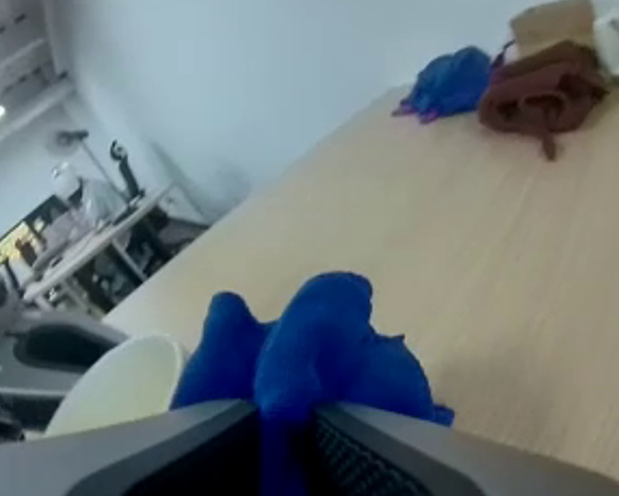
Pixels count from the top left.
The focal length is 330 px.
deeper of the point at x=330, y=105 and the point at x=189, y=269 ... The point at x=330, y=105.
depth at the point at x=386, y=48 ... 69 centimeters.
the point at x=239, y=146 or the point at x=48, y=338 in front ... The point at x=48, y=338.
the point at x=44, y=167 distance to camera ... 374 centimeters.
3D distance between the point at x=189, y=269 and the point at x=44, y=167 ... 500 centimeters.
the point at x=429, y=432 distance from viewpoint ... 8 centimeters.
Euclidean distance the point at x=429, y=432 to the point at x=330, y=105 ... 100 centimeters.
